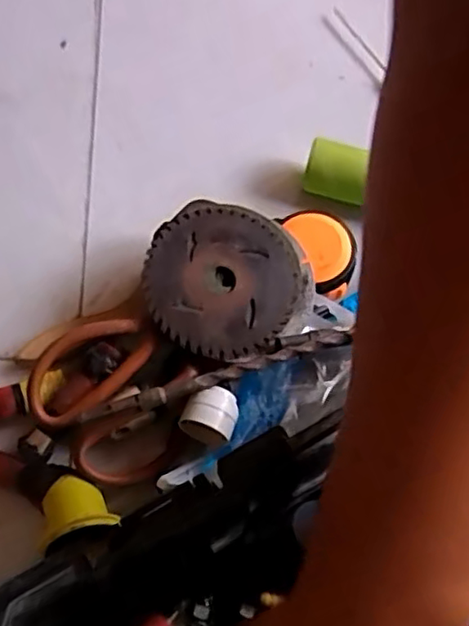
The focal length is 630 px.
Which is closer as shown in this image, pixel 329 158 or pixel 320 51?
pixel 329 158

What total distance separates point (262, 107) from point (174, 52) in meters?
0.102

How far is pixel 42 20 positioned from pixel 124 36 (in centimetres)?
7.5

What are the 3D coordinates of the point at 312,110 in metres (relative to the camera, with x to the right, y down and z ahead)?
(0.067, -0.172, 0.569)

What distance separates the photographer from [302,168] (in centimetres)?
54.1

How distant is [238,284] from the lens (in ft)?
1.412

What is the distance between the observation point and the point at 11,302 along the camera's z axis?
47.4cm

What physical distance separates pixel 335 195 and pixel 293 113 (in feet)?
0.360

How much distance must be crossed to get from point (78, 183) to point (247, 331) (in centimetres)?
20.6

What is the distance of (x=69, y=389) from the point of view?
1.359 ft

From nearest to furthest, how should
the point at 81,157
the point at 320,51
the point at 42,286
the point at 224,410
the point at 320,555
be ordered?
the point at 320,555 < the point at 224,410 < the point at 42,286 < the point at 81,157 < the point at 320,51

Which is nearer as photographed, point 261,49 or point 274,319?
point 274,319

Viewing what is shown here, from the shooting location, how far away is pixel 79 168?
53.1cm

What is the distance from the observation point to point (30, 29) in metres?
0.590

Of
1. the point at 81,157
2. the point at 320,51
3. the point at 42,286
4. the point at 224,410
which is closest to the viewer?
the point at 224,410

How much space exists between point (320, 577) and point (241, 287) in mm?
228

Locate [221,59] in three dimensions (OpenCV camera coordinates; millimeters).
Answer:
(-13, -230, 605)

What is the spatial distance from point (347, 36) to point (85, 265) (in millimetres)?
324

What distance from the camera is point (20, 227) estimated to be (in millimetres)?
504

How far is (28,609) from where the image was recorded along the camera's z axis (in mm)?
271

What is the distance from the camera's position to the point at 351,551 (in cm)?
23.2

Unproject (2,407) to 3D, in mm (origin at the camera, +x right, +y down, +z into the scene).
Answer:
(-154, 63, 411)

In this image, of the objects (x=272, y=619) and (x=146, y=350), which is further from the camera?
(x=146, y=350)
